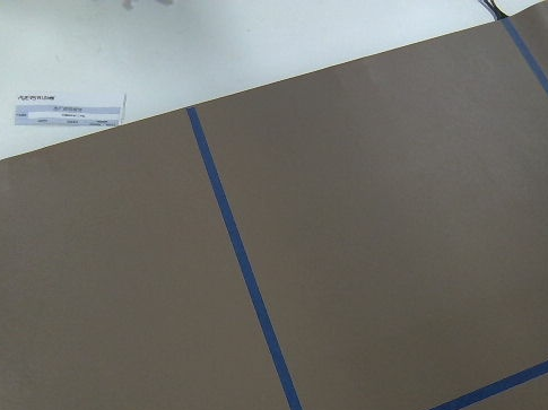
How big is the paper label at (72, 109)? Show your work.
Physical size: about 14.0 cm
Opposite edges: (16, 109), (123, 109)
Size in pixels = 123 - 16 = 107 px
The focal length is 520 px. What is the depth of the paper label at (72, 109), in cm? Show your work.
Depth = focal length * physical size / size in pixels = 520 * 14.0 / 107 = 68.0 cm
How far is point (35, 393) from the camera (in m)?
0.477
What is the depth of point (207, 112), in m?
0.586
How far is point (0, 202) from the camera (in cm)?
53.9
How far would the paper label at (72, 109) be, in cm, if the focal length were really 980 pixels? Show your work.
Depth = focal length * physical size / size in pixels = 980 * 14.0 / 107 = 128.2 cm
